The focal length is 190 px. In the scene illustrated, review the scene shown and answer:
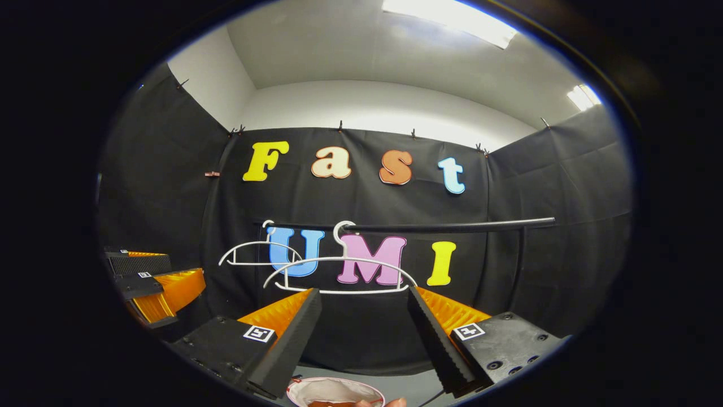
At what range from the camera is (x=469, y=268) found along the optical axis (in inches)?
33.92

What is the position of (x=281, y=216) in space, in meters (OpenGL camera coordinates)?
(-0.433, -0.050, -0.881)

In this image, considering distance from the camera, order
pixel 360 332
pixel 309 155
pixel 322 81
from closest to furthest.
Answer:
pixel 360 332 → pixel 309 155 → pixel 322 81

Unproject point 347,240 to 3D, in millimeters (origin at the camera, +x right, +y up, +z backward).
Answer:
(-78, -179, -859)

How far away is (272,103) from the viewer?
1.439 metres

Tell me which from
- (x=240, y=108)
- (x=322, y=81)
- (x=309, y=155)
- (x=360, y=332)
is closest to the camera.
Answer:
(x=360, y=332)

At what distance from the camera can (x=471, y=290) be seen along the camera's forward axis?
0.824 m

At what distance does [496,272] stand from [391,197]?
840mm

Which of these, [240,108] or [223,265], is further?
[240,108]

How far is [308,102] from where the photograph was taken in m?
1.561

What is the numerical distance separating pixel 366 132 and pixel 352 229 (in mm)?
938

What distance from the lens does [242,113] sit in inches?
52.44

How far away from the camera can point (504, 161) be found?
39.56 inches

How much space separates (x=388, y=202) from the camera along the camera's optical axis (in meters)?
0.964

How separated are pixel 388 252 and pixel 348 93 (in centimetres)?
195.3

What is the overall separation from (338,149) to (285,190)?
0.416m

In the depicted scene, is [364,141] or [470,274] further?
[364,141]

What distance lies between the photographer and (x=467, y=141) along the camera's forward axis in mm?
1243

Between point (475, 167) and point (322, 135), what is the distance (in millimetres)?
1115

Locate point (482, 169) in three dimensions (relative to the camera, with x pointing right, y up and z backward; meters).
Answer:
(0.901, 0.331, -1.123)

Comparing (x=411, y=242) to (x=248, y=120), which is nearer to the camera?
(x=411, y=242)

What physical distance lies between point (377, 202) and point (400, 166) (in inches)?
11.81

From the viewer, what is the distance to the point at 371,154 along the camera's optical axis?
3.431ft
